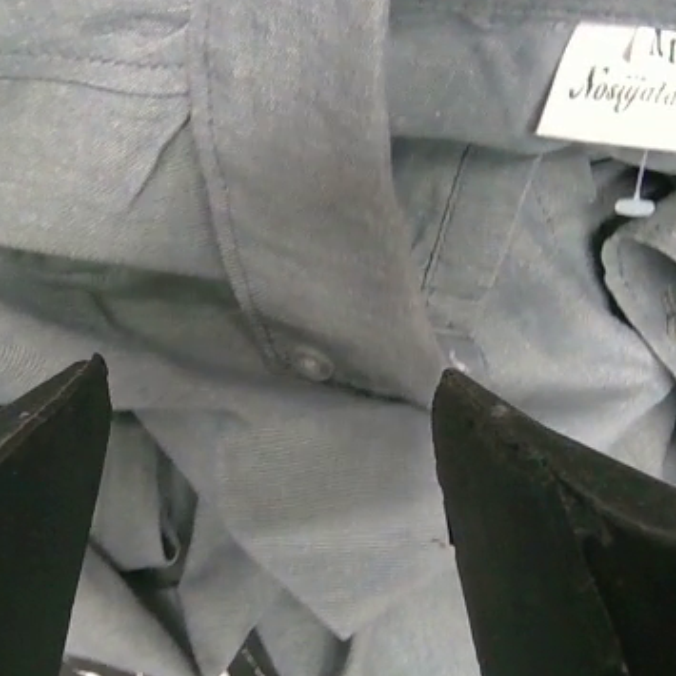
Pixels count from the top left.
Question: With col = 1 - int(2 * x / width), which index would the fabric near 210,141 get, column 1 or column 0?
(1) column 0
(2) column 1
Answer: (2)

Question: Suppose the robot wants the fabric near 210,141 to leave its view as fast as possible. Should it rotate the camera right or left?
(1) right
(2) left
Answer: (1)

